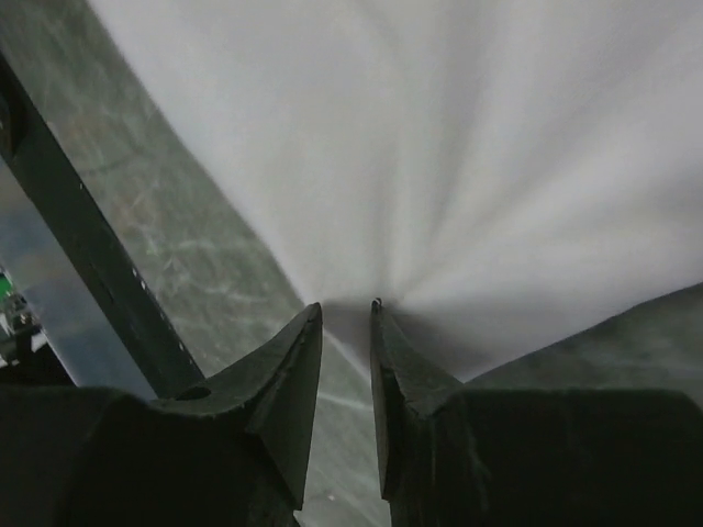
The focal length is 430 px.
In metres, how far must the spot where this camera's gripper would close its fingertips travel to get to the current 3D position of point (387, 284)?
0.02

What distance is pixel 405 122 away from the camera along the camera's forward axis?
12.1 cm

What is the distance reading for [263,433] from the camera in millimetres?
71

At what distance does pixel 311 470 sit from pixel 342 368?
0.10m

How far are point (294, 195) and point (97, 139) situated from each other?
0.18 meters

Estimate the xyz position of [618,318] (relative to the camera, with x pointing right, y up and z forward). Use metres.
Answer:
(0.065, -0.015, 0.108)

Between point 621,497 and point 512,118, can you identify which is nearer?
point 621,497

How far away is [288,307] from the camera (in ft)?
0.66

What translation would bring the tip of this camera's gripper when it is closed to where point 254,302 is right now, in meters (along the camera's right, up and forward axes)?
(-0.048, -0.002, 0.069)

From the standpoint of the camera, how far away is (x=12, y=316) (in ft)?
2.24

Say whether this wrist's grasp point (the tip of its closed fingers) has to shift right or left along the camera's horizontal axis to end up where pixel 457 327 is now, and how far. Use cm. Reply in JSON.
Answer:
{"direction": "right", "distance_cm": 3.6}

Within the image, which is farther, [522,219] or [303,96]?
[303,96]

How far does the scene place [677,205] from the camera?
0.09 metres

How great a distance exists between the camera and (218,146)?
18.2 centimetres

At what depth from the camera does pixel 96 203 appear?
31.0cm

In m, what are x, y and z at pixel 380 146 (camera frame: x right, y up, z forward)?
(0.006, 0.034, 0.130)

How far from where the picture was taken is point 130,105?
0.718ft

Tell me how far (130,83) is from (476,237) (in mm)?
189

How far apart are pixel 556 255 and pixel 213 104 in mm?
140

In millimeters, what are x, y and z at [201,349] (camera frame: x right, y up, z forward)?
(-108, -60, 293)

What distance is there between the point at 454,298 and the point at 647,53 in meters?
0.08

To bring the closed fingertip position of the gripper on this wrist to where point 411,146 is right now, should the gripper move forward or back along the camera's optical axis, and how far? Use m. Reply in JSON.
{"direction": "back", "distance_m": 0.027}

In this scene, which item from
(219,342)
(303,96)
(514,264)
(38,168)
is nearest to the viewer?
(514,264)

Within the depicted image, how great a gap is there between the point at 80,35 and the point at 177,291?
151 mm

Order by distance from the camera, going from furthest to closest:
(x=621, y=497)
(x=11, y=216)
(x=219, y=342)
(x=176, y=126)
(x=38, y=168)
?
(x=11, y=216) → (x=38, y=168) → (x=219, y=342) → (x=176, y=126) → (x=621, y=497)

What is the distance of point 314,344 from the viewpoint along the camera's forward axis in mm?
135

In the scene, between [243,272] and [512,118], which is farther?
[243,272]
